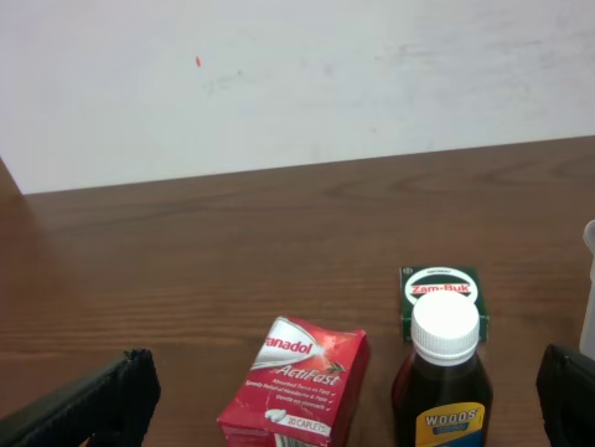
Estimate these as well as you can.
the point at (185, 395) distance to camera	12 in
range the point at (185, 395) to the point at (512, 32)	22 in
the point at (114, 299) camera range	17 in
